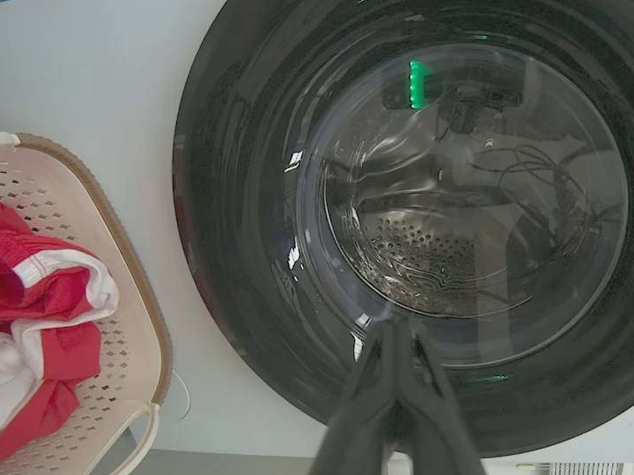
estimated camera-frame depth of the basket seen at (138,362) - 0.481 m
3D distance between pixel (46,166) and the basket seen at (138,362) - 0.211 m
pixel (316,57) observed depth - 0.311 m
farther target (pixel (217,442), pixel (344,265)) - Pixel (217,442)
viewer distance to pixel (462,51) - 0.305 m
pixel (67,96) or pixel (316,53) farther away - Pixel (67,96)
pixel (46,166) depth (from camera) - 0.390 m
